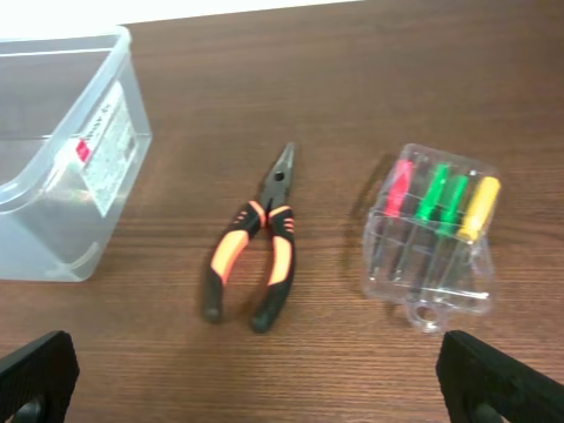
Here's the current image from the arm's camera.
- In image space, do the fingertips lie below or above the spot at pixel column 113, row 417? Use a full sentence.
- The fingertips appear above the spot at pixel column 113, row 417 in the image.
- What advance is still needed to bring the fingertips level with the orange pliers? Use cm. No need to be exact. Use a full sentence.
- Projected onto the approach axis, the distance from the fingertips to the orange pliers comes to 18 centimeters.
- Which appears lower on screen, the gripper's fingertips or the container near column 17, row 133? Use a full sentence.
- In the photo, the gripper's fingertips appear lower than the container near column 17, row 133.
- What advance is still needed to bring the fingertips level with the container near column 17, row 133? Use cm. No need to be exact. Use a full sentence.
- Projected onto the approach axis, the distance from the fingertips to the container near column 17, row 133 comes to 31 centimeters.
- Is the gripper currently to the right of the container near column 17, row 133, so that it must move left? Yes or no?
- Yes
